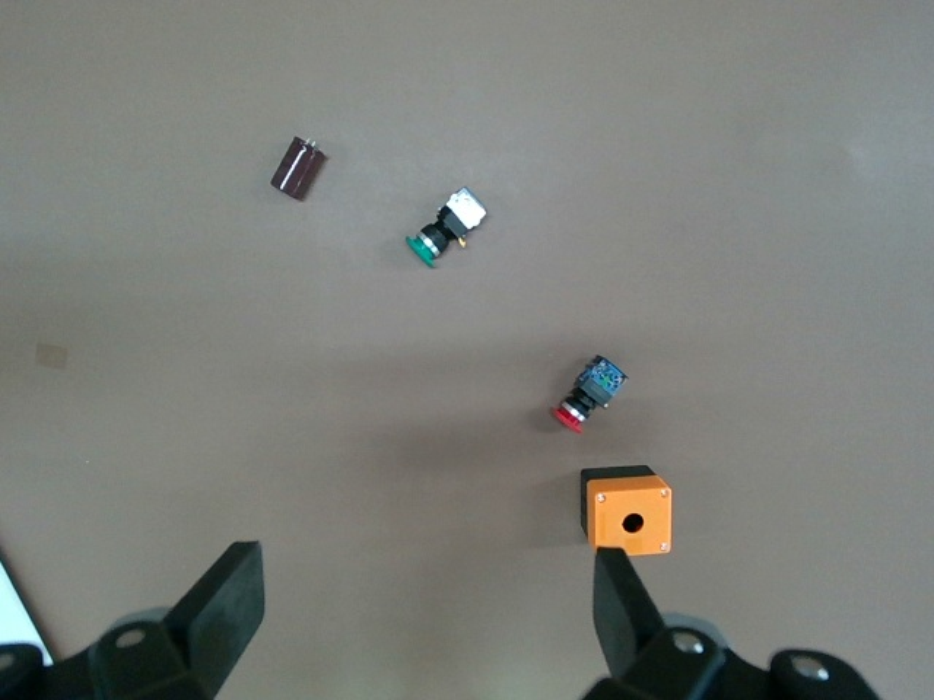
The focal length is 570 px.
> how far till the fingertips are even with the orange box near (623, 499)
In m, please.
0.381 m
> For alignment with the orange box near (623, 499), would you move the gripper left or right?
right
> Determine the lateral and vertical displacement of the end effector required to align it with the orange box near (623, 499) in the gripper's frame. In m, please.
right 0.166 m; down 0.131 m
